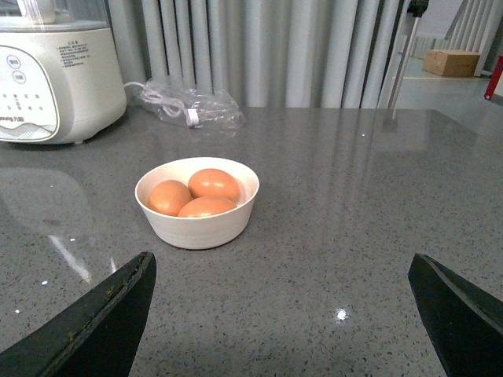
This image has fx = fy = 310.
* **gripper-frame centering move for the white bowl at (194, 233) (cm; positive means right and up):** -5.8, -9.6
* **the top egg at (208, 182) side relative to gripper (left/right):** left
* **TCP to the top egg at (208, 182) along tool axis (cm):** 21.3
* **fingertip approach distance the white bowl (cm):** 14.0
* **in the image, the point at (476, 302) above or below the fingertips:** below
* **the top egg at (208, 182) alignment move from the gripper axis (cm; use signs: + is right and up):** -5.4, -8.6
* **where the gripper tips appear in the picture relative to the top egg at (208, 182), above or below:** below
